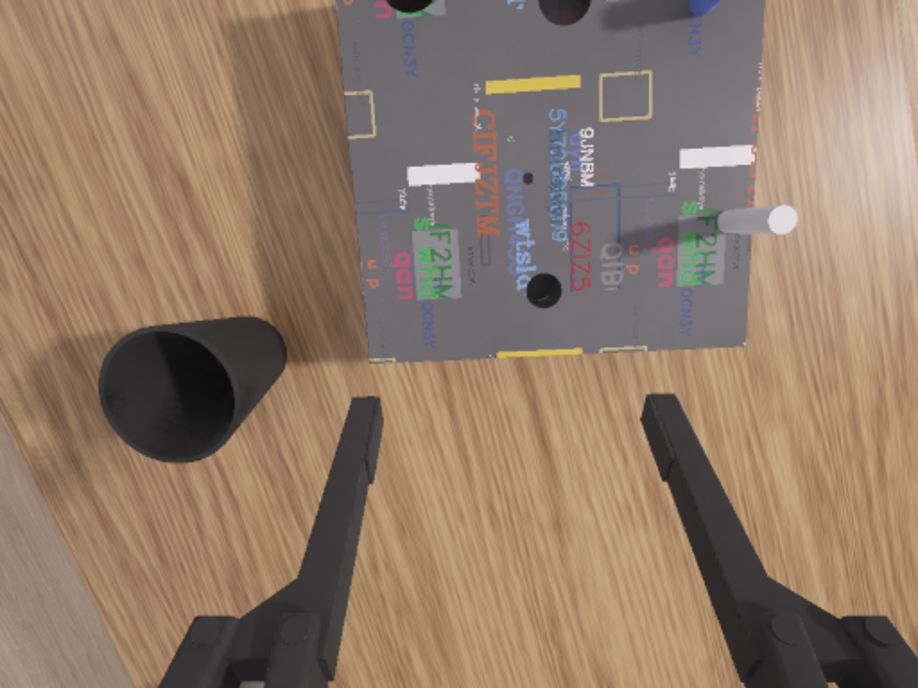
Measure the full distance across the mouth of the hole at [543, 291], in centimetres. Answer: 1.9
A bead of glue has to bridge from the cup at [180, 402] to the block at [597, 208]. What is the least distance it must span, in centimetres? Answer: 6.4
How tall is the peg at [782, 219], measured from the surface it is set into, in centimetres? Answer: 4.9
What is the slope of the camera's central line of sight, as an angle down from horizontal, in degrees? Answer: 78
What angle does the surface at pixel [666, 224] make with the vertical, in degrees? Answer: 90
